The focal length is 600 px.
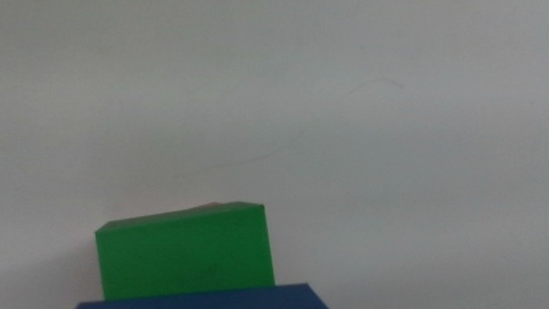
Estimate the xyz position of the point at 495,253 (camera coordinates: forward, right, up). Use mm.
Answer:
(273, 100, -45)

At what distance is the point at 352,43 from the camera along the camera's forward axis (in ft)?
0.860

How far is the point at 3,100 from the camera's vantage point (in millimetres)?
252

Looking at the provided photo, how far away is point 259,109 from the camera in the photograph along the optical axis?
0.261m

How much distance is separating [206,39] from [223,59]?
11 mm

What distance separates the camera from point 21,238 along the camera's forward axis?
0.840ft

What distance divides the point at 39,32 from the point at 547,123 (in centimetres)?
22.4

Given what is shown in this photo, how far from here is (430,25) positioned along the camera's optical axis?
26.4 centimetres

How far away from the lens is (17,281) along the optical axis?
10.12 inches

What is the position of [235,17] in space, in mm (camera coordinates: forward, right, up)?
(258, -17, 58)

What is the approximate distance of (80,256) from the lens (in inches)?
10.18

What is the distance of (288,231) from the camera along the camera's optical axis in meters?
0.265

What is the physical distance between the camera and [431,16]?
264 millimetres

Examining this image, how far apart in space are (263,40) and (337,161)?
0.062 meters

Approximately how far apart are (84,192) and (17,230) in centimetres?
3.2

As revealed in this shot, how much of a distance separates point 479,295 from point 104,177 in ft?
0.576

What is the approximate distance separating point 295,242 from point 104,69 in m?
0.111

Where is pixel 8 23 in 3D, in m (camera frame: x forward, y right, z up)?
(0.251, -0.110, 0.054)
